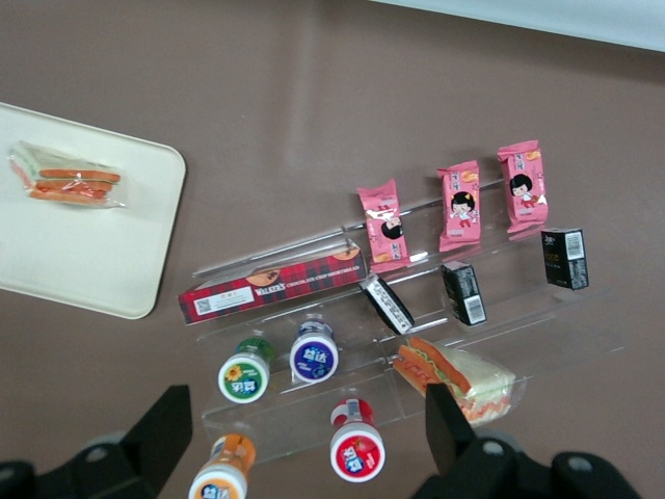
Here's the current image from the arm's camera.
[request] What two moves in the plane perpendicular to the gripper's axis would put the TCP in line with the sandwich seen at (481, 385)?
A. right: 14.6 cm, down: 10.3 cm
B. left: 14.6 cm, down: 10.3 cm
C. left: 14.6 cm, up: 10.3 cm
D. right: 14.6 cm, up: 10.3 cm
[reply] A
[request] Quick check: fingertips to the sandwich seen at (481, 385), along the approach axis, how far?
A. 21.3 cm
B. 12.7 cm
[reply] A
